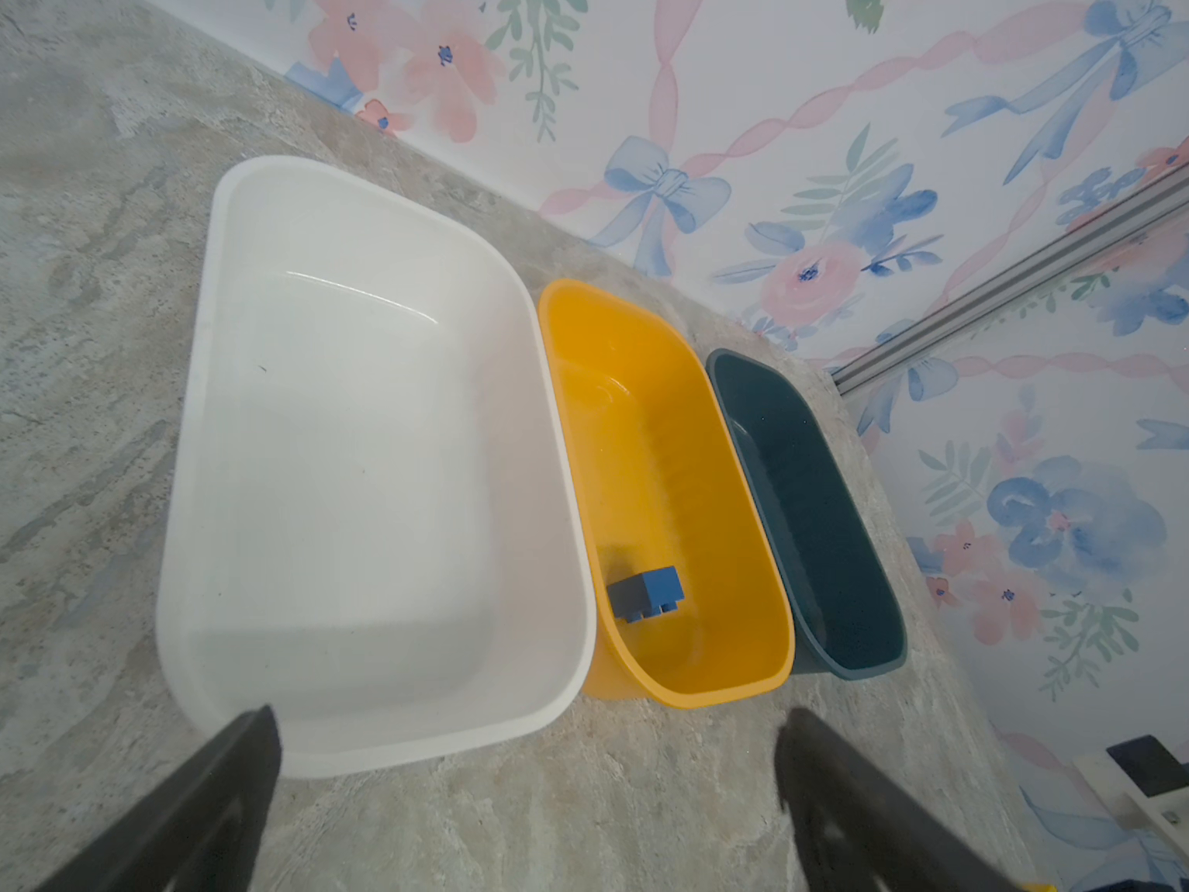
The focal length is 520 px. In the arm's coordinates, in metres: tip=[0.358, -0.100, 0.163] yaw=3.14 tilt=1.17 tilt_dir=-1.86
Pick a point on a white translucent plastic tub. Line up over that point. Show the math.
White translucent plastic tub: pixel (375, 599)
Going straight down, the gripper lands at: (358, 778)
Error right in the image: about 0.016 m
Error up in the image: about 0.070 m
Image right, in the arm's axes = (cos(yaw), sin(yaw)) = (cos(3.14), sin(3.14)) = (-1.000, 0.002)
Image up, in the arm's axes = (-sin(yaw), cos(yaw)) = (-0.002, -1.000)
Move = error right * image right + error up * image up = 0.016 * (-1.000, 0.002) + 0.070 * (-0.002, -1.000) = (-0.016, -0.070) m
New position = tip + move = (0.358, -0.100) + (-0.016, -0.070) = (0.342, -0.170) m
Distance to move = sqrt((-0.016)^2 + (-0.070)^2) = 0.072 m
Lined up already (within 0.02 m)? 0.072 >= 0.02, so no
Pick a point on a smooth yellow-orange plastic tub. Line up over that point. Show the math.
Smooth yellow-orange plastic tub: pixel (659, 479)
Going straight down, the gripper lands at: (358, 778)
Error right in the image: about 0.224 m
Error up in the image: about 0.196 m
Image right, in the arm's axes = (cos(yaw), sin(yaw)) = (cos(3.14), sin(3.14)) = (-1.000, 0.002)
Image up, in the arm's axes = (-sin(yaw), cos(yaw)) = (-0.002, -1.000)
Move = error right * image right + error up * image up = 0.224 * (-1.000, 0.002) + 0.196 * (-0.002, -1.000) = (-0.224, -0.196) m
New position = tip + move = (0.358, -0.100) + (-0.224, -0.196) = (0.134, -0.296) m
Distance to move = sqrt((-0.224)^2 + (-0.196)^2) = 0.298 m
Lined up already (within 0.02 m)? 0.298 >= 0.02, so no
